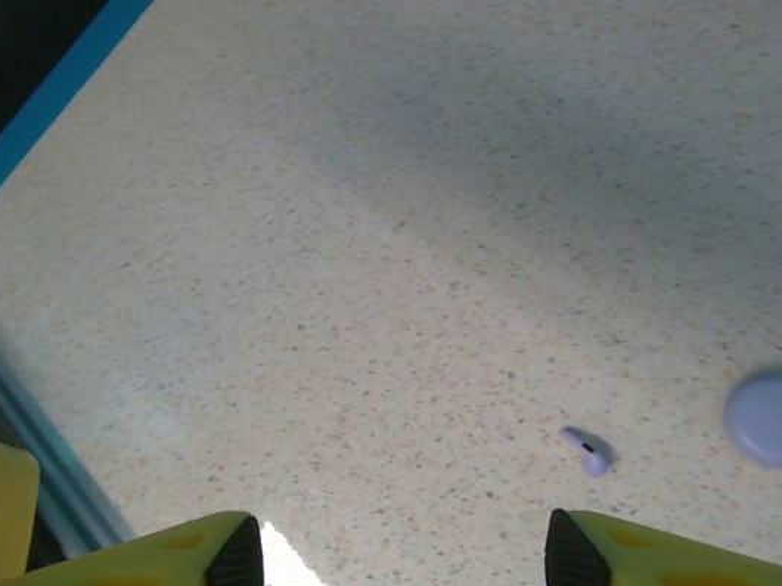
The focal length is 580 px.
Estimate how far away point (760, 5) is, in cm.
38.3
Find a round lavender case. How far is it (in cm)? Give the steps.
Location: (779, 418)
Endpoints: (779, 372), (779, 467)
Apparent span = 467 - 372 = 95 px
Real span ~ 4.9 cm
Distance from the camera = focal length * real span / apparent span = 580 * 4.9 / 95 = 29.9 cm
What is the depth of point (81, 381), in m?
0.473
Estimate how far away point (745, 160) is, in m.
0.358
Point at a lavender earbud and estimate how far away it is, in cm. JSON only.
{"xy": [587, 450], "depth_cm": 32.6}
